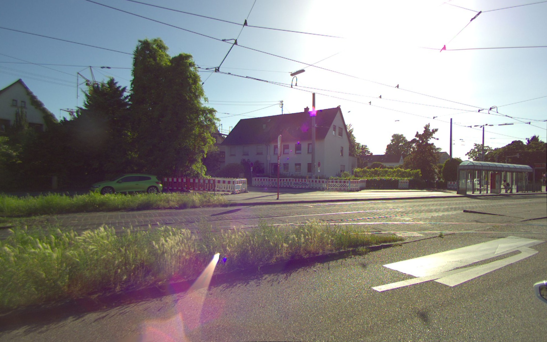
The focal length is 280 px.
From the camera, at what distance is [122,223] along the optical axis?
777 cm

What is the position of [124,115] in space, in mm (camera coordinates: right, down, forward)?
(-12297, -4518, 22894)

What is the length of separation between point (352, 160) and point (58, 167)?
40.2 meters

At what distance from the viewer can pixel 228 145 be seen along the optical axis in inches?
1927

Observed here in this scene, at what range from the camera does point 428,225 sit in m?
8.13

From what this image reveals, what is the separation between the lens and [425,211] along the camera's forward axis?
11334mm

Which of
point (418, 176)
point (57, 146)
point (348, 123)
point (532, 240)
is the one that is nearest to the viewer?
point (532, 240)

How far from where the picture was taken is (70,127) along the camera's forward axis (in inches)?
783

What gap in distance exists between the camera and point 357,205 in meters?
12.9

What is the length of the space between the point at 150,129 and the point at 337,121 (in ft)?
91.2

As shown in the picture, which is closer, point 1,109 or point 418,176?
point 1,109

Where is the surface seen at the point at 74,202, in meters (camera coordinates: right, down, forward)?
(-7.38, 1.04, 10.32)

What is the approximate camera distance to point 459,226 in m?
8.13

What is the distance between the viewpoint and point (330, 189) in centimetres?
2487

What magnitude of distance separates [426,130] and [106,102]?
150ft

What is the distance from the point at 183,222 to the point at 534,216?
40.4 ft

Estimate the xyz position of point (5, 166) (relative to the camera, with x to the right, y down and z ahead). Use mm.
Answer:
(-17536, -384, 18228)

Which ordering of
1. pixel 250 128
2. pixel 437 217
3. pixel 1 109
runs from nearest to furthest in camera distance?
pixel 437 217
pixel 1 109
pixel 250 128

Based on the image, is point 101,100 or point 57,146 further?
point 101,100

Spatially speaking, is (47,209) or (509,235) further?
(47,209)

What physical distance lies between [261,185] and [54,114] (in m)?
23.3

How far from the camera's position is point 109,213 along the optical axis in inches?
374

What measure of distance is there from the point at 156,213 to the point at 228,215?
2545mm
